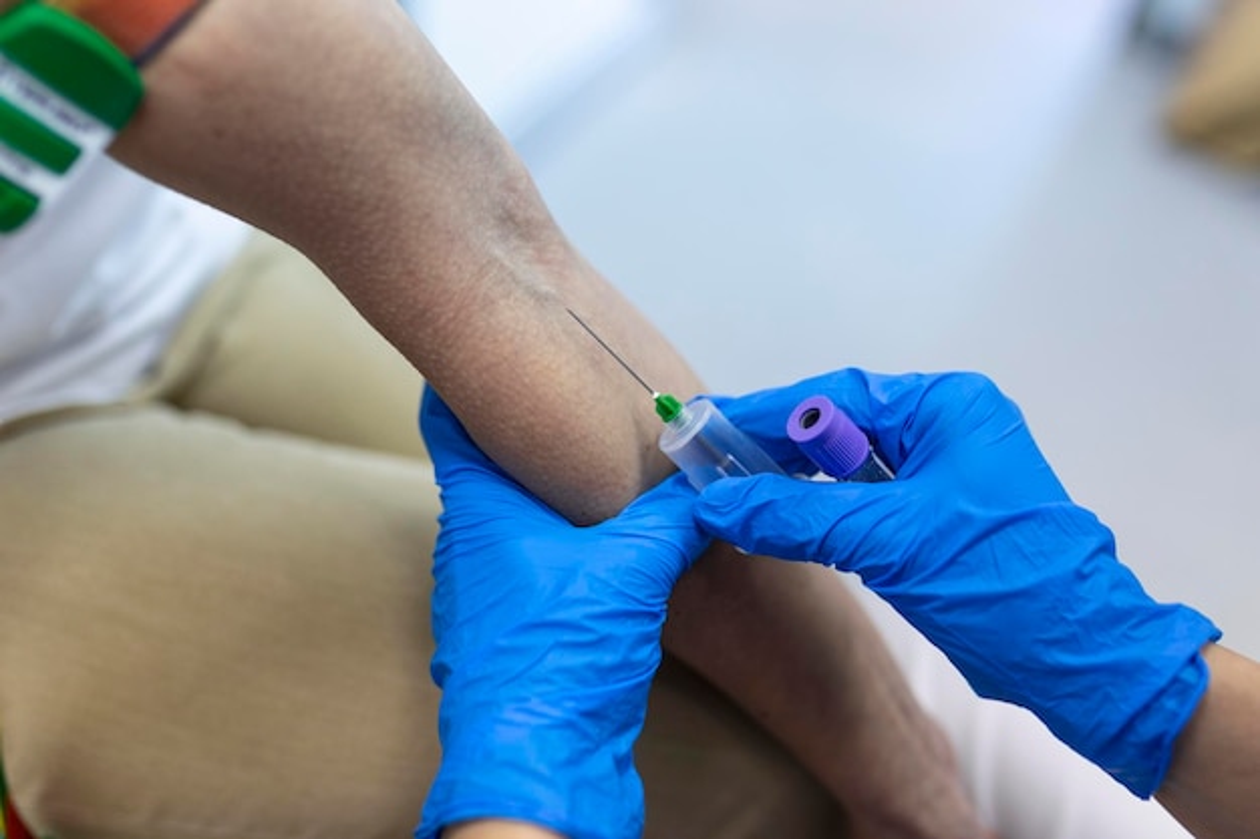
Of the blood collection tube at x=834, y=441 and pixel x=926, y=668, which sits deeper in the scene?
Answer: Pixel x=926, y=668.
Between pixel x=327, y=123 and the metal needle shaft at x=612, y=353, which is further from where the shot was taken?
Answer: The metal needle shaft at x=612, y=353.
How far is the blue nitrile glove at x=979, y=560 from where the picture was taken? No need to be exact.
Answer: 0.46 m.
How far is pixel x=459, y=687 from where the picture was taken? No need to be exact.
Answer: 0.46 m.
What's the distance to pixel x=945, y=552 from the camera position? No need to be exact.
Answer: 0.47 m.
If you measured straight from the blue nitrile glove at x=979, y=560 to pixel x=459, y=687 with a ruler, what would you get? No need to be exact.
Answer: 0.16 m.
